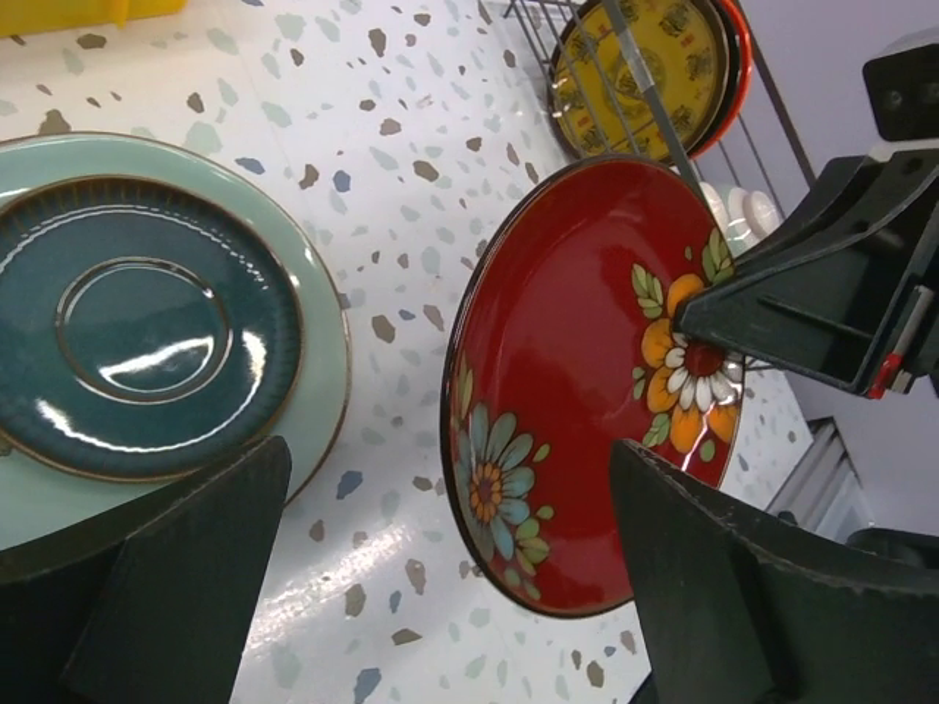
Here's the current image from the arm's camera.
- In the displayed image, does the green plate at pixel (44,499) lie down or up relative to the small dark teal plate at pixel (151,348)?
A) down B) up
- A)
- Please indicate whether the small dark teal plate at pixel (151,348) is to the right or left of the gripper jaws in the image.
A) right B) left
- B)
- moving the gripper right: does that increase its distance from the green plate at pixel (44,499)?
A) Yes B) No
- A)
